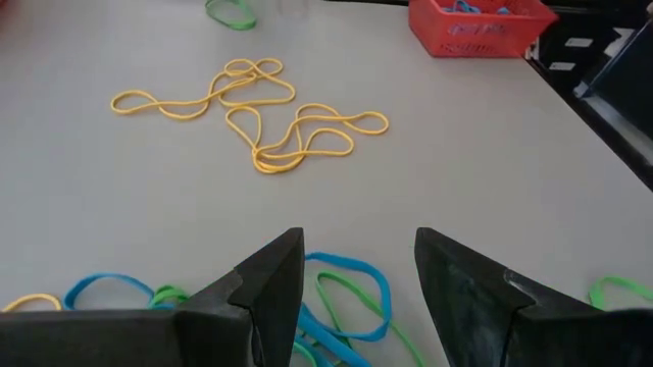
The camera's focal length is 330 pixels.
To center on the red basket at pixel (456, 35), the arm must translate right.
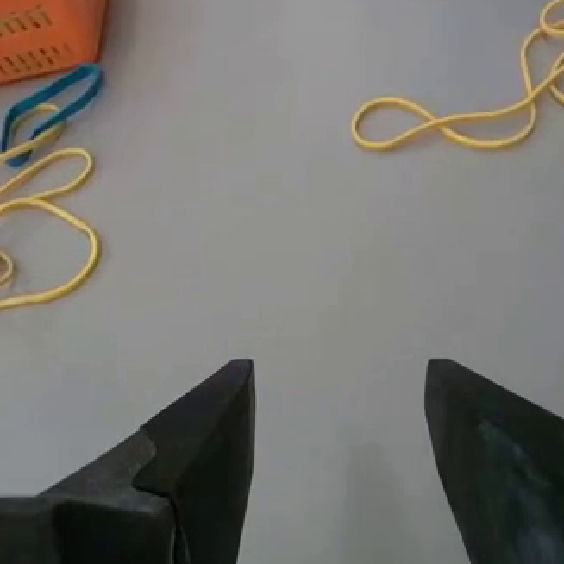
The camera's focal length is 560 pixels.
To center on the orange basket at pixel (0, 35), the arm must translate left.
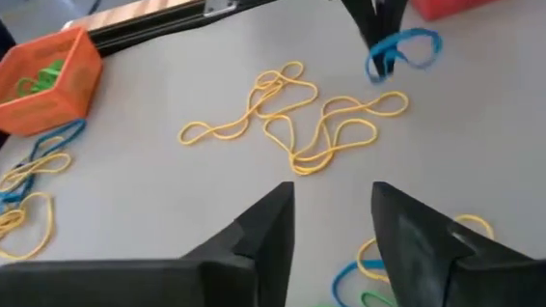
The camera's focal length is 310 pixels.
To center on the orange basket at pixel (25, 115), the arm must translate left.
